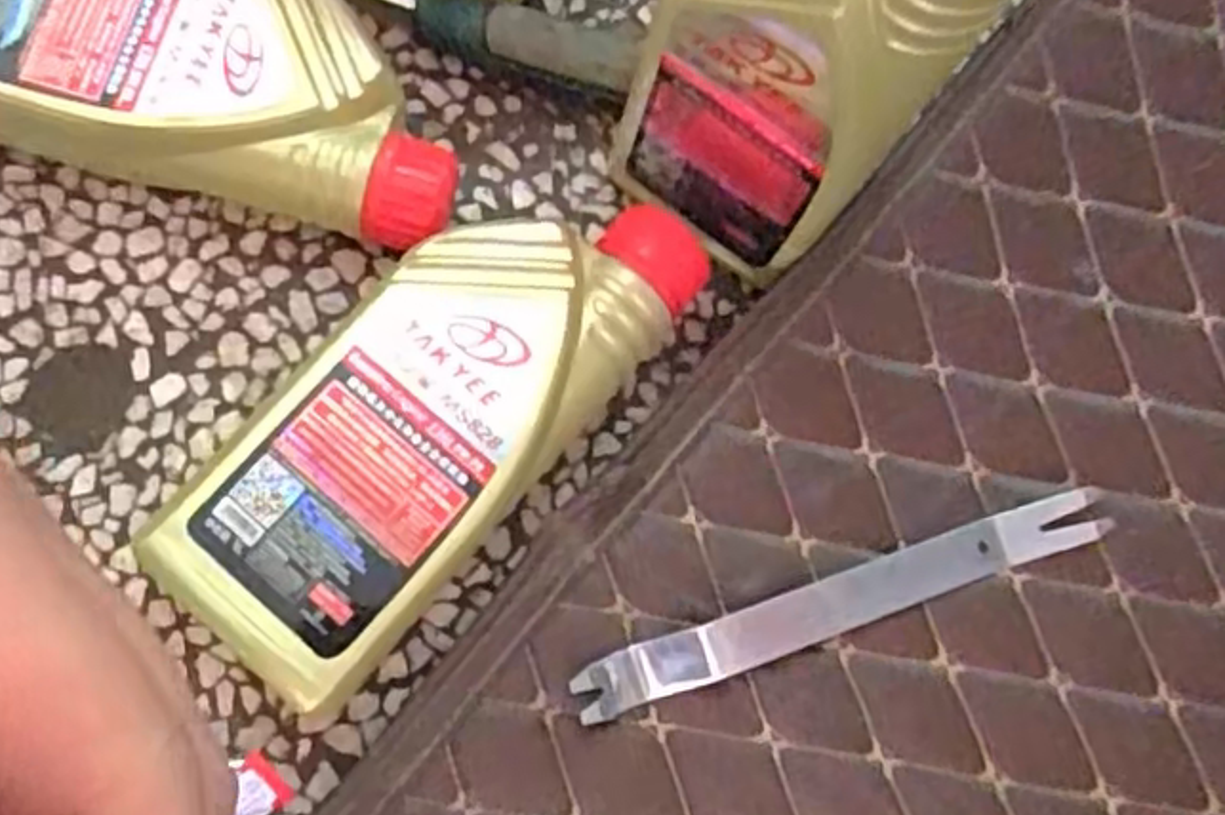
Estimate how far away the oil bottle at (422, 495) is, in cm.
45.5
